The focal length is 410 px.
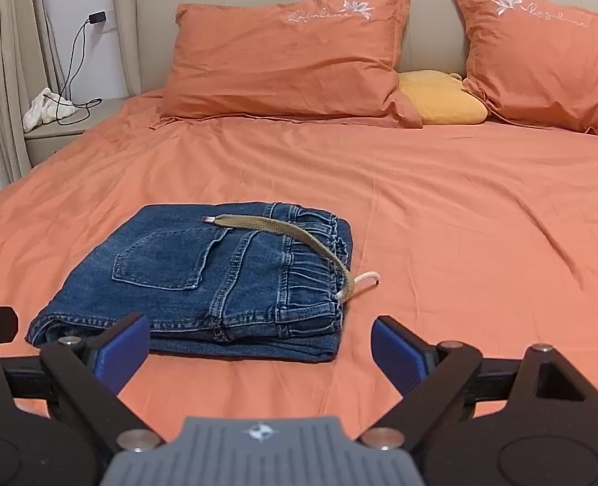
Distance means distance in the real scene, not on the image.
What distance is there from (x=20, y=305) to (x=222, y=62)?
781mm

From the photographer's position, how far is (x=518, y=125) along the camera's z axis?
0.880 m

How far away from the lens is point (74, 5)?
51.87 inches

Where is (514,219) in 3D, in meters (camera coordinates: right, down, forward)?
(0.313, -0.031, 0.542)

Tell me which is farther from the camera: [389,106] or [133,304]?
[389,106]

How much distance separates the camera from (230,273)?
17.01 inches

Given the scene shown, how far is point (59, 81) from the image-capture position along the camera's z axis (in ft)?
4.901

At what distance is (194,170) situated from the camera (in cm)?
77.8

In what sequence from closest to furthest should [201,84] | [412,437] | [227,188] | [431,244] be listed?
[412,437], [431,244], [227,188], [201,84]

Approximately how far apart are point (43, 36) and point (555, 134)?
1889 mm

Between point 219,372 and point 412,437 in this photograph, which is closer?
point 412,437

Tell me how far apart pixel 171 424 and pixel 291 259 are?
208mm

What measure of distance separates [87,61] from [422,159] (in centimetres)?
146.2

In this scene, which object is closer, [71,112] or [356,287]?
[356,287]

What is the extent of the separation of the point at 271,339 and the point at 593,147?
32.46 inches

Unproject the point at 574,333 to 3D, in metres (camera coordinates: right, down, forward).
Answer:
(0.290, 0.097, 0.356)

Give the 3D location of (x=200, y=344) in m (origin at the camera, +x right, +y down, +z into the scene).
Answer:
(-0.097, 0.103, 0.398)

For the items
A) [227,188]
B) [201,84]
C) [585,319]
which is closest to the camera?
[585,319]

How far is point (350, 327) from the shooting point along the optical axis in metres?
0.415

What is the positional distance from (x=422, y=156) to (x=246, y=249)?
0.431 meters

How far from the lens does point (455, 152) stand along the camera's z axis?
0.733m

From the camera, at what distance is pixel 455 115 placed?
880 millimetres

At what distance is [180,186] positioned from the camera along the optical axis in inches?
28.67
